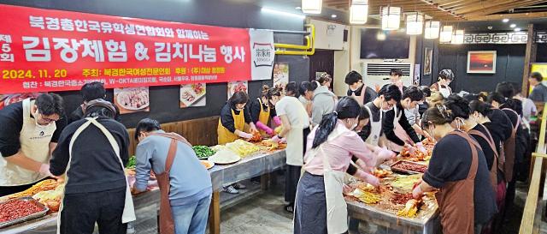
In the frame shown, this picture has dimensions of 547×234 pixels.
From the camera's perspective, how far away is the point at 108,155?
8.84 feet

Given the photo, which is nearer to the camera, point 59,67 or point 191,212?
point 191,212

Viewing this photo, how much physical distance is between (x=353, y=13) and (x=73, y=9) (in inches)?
143

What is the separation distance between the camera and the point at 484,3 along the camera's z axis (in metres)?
8.59

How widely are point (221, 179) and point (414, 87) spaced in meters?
2.51

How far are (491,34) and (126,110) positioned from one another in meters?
13.3

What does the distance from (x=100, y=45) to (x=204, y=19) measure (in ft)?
6.54

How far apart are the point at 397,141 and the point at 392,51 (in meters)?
7.38

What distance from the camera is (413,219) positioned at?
2938 mm

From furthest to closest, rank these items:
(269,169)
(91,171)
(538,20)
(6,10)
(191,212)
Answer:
(538,20), (269,169), (6,10), (191,212), (91,171)

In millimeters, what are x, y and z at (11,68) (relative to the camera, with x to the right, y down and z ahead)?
(-2793, -519, 4074)

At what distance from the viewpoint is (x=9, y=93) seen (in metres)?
4.14

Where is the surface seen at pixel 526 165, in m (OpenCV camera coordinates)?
(4.48, 0.86, 6.75)

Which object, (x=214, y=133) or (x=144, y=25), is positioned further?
(x=214, y=133)

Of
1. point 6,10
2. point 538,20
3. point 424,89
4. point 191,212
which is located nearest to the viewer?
point 191,212

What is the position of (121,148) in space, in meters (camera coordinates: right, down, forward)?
(-1.14, 0.24, 2.87)

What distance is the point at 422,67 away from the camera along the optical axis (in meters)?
12.5

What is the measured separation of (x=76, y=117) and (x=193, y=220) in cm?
177

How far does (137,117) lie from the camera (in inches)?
220

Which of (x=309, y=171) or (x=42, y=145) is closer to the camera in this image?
(x=309, y=171)

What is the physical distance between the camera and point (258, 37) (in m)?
7.16

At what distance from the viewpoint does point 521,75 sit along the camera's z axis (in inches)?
549

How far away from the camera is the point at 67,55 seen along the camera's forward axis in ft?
14.8
